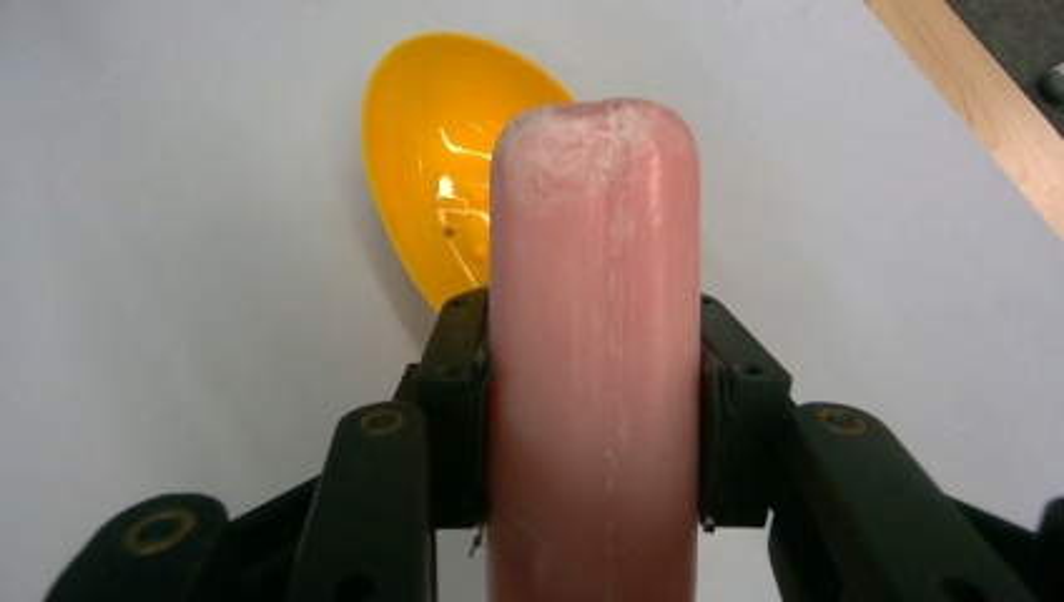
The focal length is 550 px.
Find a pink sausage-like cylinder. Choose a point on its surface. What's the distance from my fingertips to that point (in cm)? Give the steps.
Where the fingertips would meet: pixel (574, 332), depth ≈ 11.2 cm
Pink sausage-like cylinder: pixel (593, 334), depth ≈ 7.0 cm
Forward = object depth - fingertip depth = 7.0 - 11.2 = -4.2 cm
Right of the fingertips ≈ -0.1 cm
Down from the fingertips ≈ -0.2 cm
Distance = √(forward² + right² + down²) = √((-4.2)² + (-0.1)² + (-0.2)²) = 4.2 cm
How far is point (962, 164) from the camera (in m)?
0.241
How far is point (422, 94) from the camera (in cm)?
17.8
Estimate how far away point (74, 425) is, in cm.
19.4
